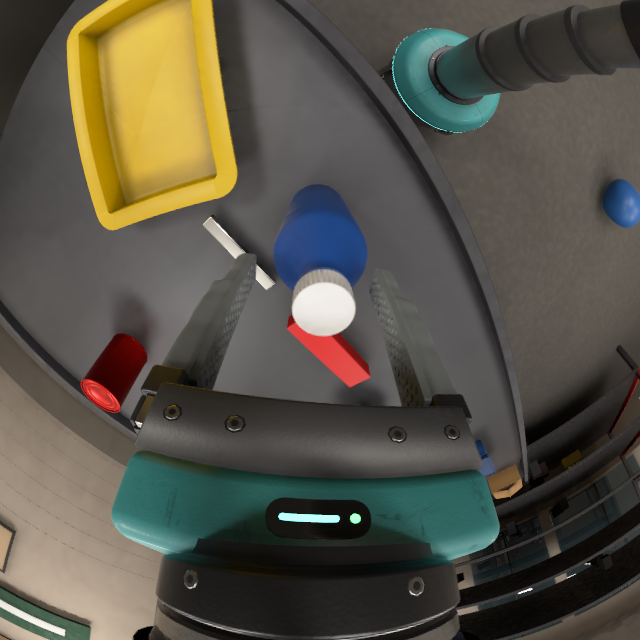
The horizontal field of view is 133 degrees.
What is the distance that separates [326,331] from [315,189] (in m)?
0.190

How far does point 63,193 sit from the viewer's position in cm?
28.3

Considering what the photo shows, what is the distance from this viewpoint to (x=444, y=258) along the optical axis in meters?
0.371

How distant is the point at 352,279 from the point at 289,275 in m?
0.041

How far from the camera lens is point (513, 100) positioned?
757 mm

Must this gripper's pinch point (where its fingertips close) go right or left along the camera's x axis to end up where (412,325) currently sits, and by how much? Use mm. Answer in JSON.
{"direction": "right", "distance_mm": 43}

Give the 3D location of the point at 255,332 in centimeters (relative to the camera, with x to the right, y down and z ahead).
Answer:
(-10.7, 2.1, 45.1)

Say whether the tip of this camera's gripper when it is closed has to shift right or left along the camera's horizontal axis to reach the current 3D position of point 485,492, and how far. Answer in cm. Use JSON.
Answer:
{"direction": "right", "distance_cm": 4.0}

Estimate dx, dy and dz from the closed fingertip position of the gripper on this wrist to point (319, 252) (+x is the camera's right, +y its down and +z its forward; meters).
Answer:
(0.003, -0.011, -0.007)

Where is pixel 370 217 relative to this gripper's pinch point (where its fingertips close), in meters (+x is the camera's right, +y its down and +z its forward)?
(0.069, -0.105, 0.174)

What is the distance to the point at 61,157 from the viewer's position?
0.247 metres

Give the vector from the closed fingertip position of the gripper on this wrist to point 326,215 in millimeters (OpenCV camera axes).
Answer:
(8, -40, 8)

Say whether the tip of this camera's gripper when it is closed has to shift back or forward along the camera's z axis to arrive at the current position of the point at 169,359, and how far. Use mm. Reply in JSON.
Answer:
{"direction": "back", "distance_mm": 85}

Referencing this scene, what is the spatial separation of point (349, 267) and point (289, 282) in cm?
4.2

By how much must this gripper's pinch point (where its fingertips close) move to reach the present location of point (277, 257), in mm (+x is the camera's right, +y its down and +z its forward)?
(-26, -14, 20)

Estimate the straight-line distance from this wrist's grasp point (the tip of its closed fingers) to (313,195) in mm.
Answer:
108

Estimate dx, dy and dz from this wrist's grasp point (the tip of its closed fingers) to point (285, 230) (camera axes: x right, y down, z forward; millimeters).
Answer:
(-20, -32, 14)

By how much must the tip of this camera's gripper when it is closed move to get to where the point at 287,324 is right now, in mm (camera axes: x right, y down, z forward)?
(-46, 36, 247)

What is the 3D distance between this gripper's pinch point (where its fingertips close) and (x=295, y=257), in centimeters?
1.5

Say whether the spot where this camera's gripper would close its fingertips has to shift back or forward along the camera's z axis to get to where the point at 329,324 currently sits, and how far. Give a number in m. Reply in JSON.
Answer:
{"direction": "back", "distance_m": 0.025}
